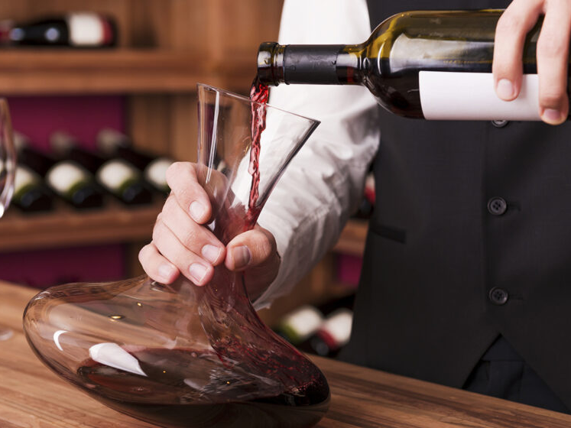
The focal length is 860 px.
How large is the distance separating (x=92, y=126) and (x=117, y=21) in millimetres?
307

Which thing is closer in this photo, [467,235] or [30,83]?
[467,235]

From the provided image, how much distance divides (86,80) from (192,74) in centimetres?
30

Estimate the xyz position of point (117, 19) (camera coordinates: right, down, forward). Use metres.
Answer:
(-0.47, -0.54, 2.37)

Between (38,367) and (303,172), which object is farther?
(303,172)

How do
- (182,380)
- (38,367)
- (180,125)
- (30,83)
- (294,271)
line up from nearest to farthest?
(182,380) < (38,367) < (294,271) < (30,83) < (180,125)

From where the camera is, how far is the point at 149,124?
249cm

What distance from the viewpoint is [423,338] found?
3.46ft

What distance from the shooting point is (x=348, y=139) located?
1.07 meters

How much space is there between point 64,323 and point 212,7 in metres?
1.78

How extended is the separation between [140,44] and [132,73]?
0.31 m

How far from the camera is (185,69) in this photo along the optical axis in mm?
2238

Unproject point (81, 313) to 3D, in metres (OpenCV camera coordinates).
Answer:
(-0.14, 0.07, 0.58)

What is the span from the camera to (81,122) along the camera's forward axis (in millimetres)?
2409

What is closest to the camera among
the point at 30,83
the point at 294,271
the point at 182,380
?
the point at 182,380

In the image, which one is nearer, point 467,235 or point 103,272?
point 467,235

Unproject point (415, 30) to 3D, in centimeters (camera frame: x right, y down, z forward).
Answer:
(9, -13, 60)

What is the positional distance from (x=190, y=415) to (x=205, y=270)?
0.10 m

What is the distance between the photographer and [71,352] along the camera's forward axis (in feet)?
1.88

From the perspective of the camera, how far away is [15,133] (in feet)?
7.44

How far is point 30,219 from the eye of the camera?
2.04m

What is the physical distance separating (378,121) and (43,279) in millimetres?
1495

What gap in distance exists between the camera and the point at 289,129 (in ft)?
1.85
